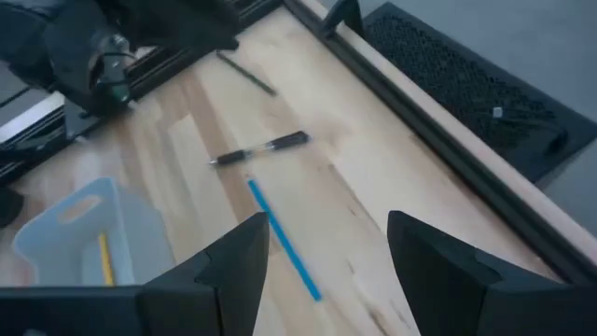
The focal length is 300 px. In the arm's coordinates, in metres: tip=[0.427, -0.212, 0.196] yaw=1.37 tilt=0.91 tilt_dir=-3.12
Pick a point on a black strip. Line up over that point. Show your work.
Black strip: at (564, 259)
Going straight down, the gripper lands at: (370, 294)
Error right in the image ~ 0.158 m
Error up in the image ~ 0.019 m
Image right, in the arm's axes = (cos(yaw), sin(yaw)) = (cos(1.37), sin(1.37)) = (0.199, 0.980)
Image up, in the arm's axes = (-sin(yaw), cos(yaw)) = (-0.980, 0.199)
Move = error right * image right + error up * image up = 0.158 * (0.199, 0.980) + 0.019 * (-0.980, 0.199) = (0.013, 0.159) m
Goal = tip + move = (0.427, -0.212) + (0.013, 0.159) = (0.440, -0.053) m
Distance to move = sqrt(0.013**2 + 0.159**2) = 0.160 m
Already lined up (within 0.02 m)? 0.160 >= 0.02, so no
